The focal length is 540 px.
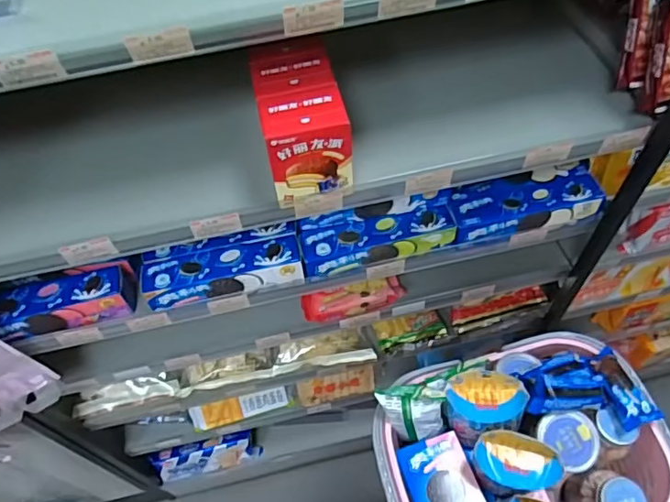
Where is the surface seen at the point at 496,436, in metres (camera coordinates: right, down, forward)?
(0.227, 0.261, 0.764)

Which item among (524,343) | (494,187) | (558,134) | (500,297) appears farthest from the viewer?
(500,297)

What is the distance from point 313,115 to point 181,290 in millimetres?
318

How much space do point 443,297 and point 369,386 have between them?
1.239ft

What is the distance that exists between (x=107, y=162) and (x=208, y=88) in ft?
0.579

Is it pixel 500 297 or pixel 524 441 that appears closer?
pixel 524 441

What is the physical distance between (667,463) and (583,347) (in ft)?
0.633

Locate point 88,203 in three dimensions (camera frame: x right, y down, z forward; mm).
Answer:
(-342, -65, 749)

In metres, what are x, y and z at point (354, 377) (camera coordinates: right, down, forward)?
(0.042, 0.278, 1.189)

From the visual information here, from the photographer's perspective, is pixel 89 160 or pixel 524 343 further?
pixel 524 343

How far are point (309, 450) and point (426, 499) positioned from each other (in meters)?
0.679

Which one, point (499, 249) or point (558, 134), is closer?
point (558, 134)

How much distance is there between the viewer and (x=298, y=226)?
74.8cm

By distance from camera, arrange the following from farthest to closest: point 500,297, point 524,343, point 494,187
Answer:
point 500,297 > point 524,343 > point 494,187

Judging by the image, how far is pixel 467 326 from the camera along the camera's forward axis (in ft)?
3.381

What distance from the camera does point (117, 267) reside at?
73.2cm

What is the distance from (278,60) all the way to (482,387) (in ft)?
1.819

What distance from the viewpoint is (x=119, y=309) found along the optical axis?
73.2cm

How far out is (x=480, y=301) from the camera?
102.9 centimetres

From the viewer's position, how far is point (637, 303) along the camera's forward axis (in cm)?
113.3

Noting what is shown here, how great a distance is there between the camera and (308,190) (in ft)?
1.972

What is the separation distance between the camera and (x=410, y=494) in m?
0.791

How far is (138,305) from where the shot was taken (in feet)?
2.470
